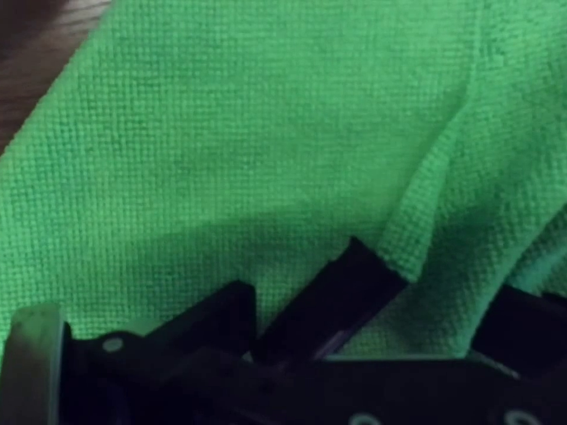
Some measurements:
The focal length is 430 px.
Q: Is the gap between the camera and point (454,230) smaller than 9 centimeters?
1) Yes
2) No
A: 2
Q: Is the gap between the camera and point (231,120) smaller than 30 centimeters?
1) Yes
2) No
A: 1
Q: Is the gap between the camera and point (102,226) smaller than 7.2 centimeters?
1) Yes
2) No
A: 2
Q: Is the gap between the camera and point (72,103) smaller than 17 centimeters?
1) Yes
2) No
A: 1
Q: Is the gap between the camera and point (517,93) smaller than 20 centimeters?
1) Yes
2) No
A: 1
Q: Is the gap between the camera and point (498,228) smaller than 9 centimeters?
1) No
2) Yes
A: 1
